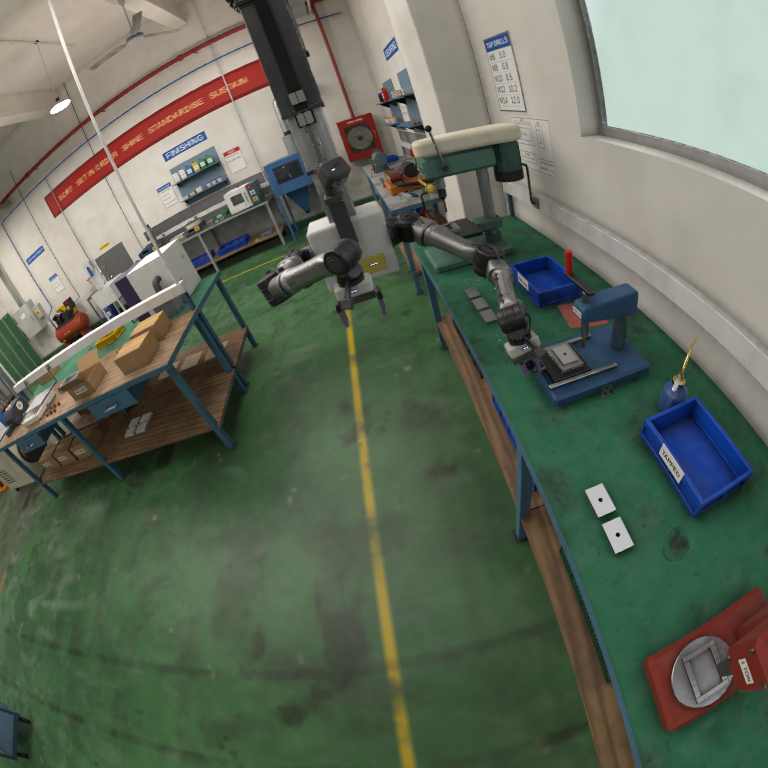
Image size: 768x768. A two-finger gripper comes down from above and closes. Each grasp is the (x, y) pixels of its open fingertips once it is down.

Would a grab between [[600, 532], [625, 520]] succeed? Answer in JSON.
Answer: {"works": true}

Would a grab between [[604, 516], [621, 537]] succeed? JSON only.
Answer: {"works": false, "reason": "finger_hits_object"}

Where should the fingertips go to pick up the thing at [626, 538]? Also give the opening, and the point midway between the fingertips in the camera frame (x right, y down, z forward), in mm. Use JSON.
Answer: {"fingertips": [[603, 542], [631, 528]], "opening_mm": 80, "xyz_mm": [532, 345, 686]}

